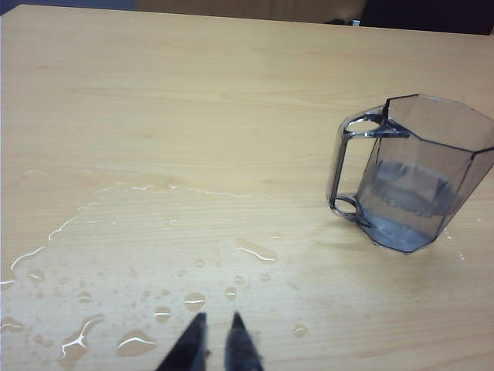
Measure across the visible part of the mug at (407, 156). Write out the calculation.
Real size ≈ 12.0 cm
Opposite edges: (356, 223), (451, 100)
Size in the image = sqrt((451 - 356)^2 + (223 - 100)^2) = 155 px
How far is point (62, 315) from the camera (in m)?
0.220
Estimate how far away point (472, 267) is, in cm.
28.3
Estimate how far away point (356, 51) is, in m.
0.718
